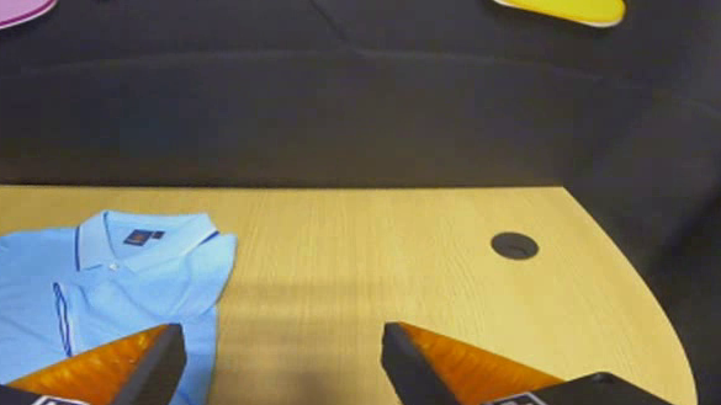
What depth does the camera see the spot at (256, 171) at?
Approximately 0.483 meters.

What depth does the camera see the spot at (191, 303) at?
Approximately 0.326 meters.

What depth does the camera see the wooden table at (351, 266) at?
Approximately 0.398 meters.

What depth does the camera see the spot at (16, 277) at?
Approximately 0.303 meters.

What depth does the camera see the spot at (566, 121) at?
Approximately 0.465 meters.

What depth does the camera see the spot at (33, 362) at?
Approximately 0.239 meters.

